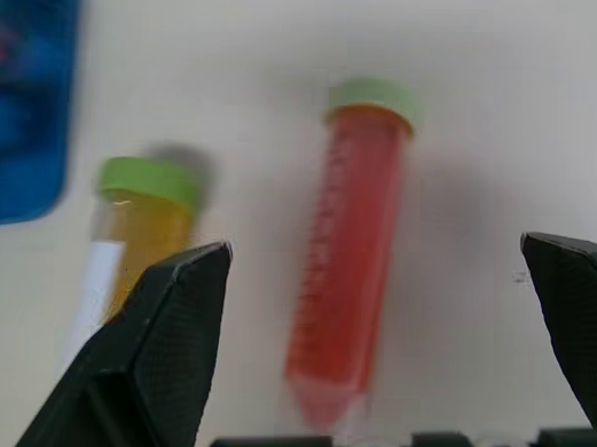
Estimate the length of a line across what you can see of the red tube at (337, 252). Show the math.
True span ≈ 2.8 cm
Edge pixels: (307, 247), (388, 261)
Span in pixels = √((388 - 307)² + (261 - 247)²) = 82 px
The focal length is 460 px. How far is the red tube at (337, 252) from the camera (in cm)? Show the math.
Distance = focal length · true span / span in pixels = 460 · 2.8 / 82 = 15.7 cm
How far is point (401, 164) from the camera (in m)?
0.161
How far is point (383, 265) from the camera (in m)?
0.151
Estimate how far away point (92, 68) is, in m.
0.197
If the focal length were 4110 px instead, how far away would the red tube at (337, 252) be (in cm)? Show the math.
Distance = focal length · true span / span in pixels = 4110 · 2.8 / 82 = 140.3 cm
